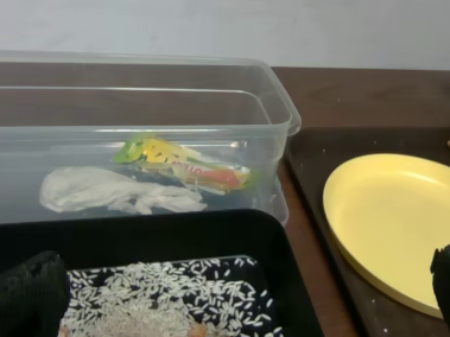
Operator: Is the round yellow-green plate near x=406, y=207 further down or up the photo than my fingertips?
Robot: Up.
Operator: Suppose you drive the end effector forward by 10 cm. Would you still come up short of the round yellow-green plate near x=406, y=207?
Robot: Yes.
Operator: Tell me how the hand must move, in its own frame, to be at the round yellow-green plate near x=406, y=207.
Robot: Right 15.0 cm, down 15.0 cm, forward 22.3 cm.
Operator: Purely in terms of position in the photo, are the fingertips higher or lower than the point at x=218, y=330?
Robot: Higher.
